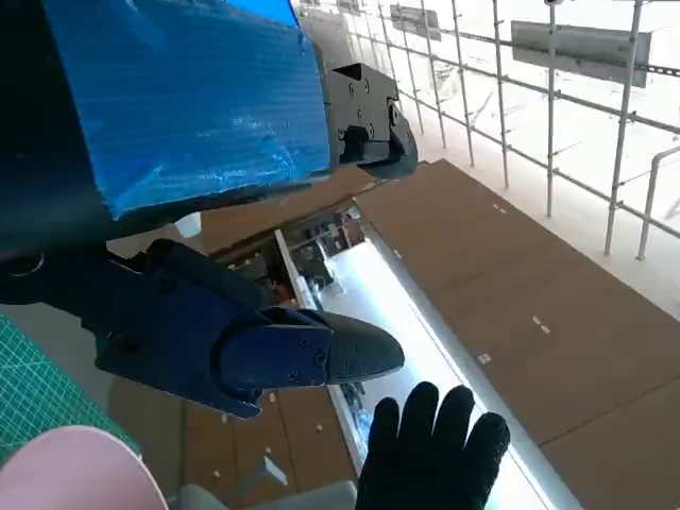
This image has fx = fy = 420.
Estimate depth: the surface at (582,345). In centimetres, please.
~208.2 cm
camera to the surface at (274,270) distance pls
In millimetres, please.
~3221 mm
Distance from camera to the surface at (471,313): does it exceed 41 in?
yes
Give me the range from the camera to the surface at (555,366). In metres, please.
~2.046 m
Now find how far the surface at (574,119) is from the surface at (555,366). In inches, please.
~72.7 in
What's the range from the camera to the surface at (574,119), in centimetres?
~292.0 cm
